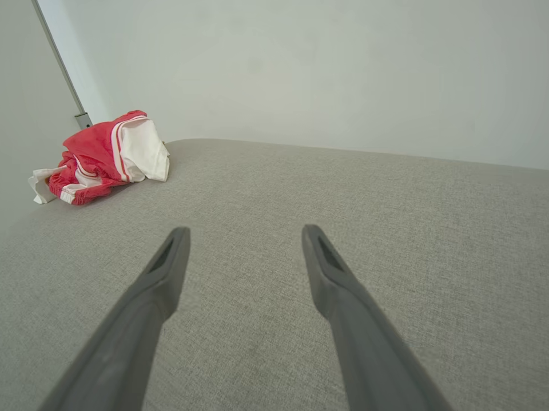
closer to camera (the point at column 58, row 324 vs the point at column 142, row 74): the point at column 58, row 324
d_depth(the point at column 388, row 238, the point at column 395, row 299): 48 mm
closest to lens, the point at column 202, row 286 or the point at column 19, row 31: the point at column 202, row 286
the point at column 388, row 238–the point at column 395, row 299 distance: 60 mm
the point at column 238, row 279 depth (from camera): 215 mm
spatial distance the point at column 202, row 286 to the point at column 238, row 279: 30 mm
the point at column 19, row 31 to the point at column 142, row 74 dist: 420 mm
